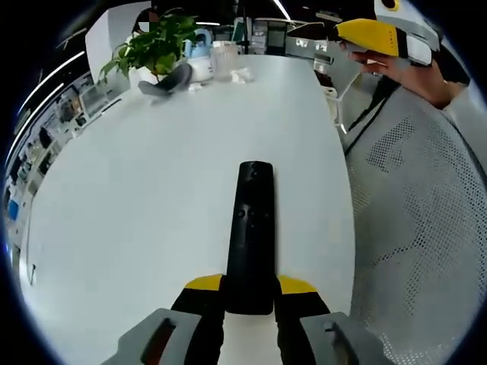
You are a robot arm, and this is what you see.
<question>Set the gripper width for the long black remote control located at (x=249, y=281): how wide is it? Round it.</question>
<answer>3 centimetres</answer>
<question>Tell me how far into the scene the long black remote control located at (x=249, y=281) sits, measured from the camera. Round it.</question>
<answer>10 centimetres</answer>
